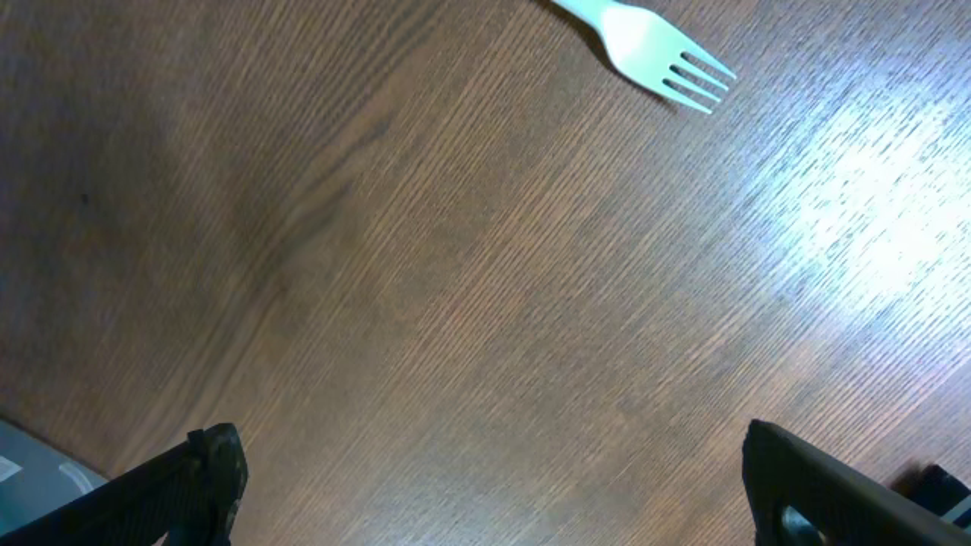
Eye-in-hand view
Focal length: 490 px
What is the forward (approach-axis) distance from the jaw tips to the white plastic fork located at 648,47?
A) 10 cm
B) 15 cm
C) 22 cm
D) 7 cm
B) 15 cm
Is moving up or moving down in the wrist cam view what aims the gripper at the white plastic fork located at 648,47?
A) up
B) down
A) up
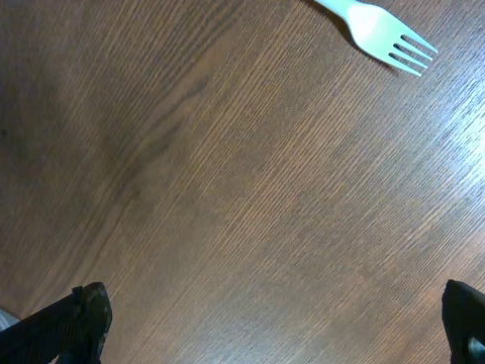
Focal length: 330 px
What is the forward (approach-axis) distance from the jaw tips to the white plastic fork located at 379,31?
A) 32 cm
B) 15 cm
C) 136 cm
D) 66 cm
B) 15 cm
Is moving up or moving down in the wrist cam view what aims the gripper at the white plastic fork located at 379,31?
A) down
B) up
B) up
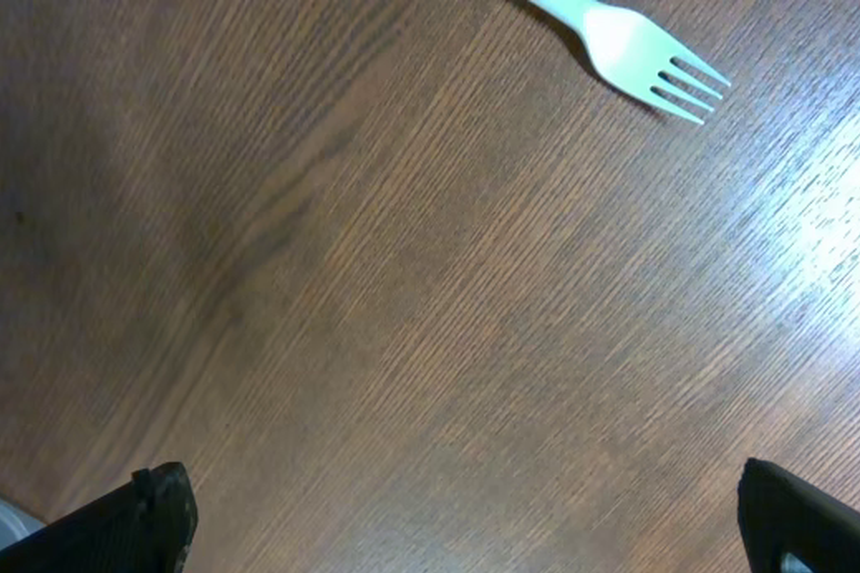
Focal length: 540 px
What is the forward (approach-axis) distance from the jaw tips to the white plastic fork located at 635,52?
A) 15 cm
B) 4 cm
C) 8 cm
A) 15 cm
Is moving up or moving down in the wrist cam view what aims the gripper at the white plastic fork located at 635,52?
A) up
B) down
A) up
